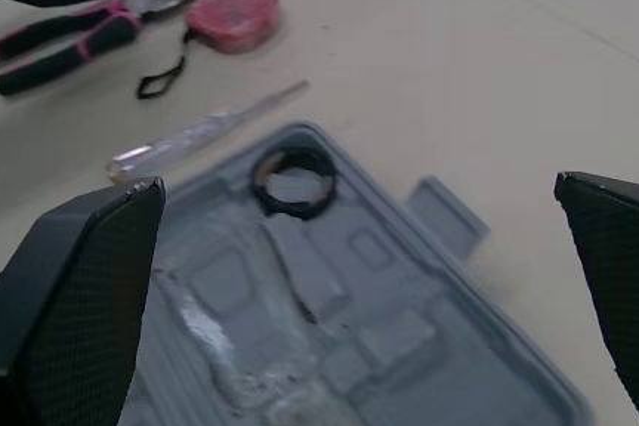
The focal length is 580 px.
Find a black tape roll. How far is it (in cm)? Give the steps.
Location: (309, 159)
Edges: (252, 183), (336, 183)
Span in pixels = 336 - 252 = 84 px
True span ≈ 4.4 cm
Depth = focal length · true span / span in pixels = 580 · 4.4 / 84 = 30.4 cm
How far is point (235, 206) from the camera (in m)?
0.305
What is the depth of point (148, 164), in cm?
33.3
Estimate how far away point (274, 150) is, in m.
0.315
